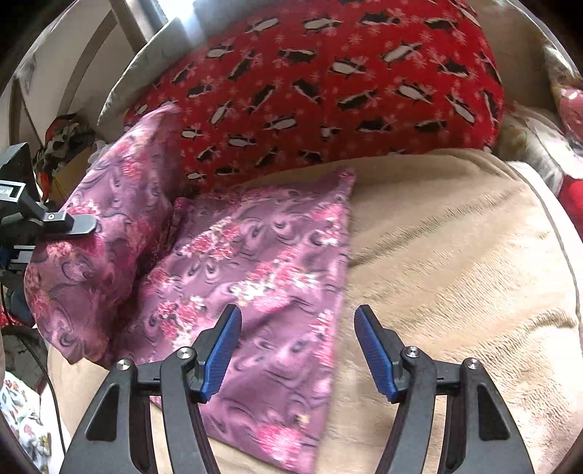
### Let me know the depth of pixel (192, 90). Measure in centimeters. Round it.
about 29 cm

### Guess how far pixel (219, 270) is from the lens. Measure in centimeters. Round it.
about 19 cm

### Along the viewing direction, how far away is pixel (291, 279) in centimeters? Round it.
about 16 cm

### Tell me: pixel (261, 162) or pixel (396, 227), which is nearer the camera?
pixel (396, 227)

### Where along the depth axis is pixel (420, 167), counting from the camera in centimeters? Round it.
about 20 cm

